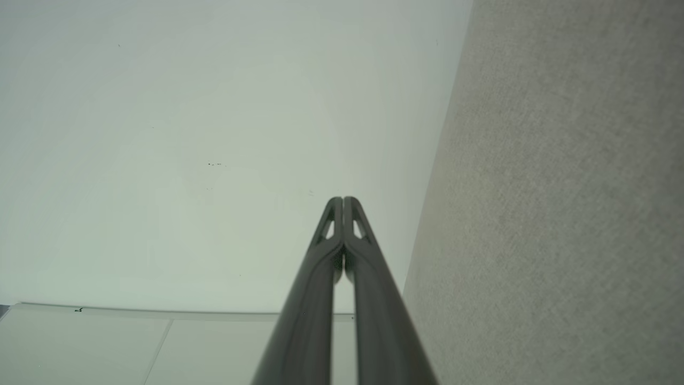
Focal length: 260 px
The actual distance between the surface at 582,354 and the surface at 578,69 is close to 6.6 inches.
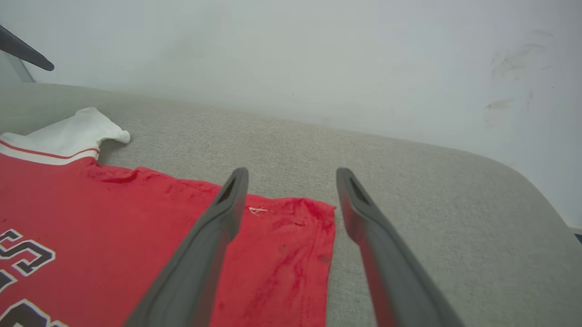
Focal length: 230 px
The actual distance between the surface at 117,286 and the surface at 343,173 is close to 7.5 inches.
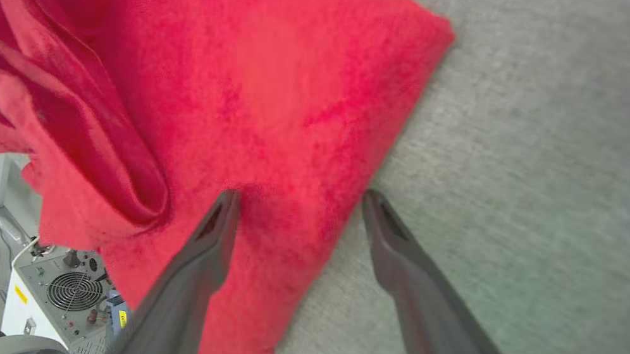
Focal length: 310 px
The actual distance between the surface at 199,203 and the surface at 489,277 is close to 4.4 inches.
